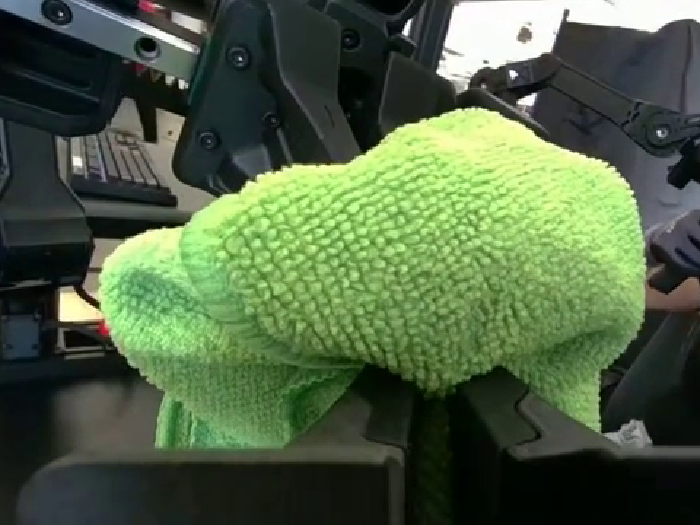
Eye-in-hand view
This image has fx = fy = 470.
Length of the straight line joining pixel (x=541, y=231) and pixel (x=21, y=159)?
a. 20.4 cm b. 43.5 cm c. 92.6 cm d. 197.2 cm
b.
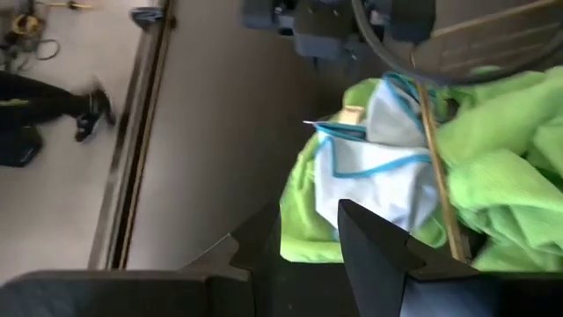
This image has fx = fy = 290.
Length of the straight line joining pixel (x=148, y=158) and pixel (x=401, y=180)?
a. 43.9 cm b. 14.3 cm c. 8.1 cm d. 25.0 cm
a.
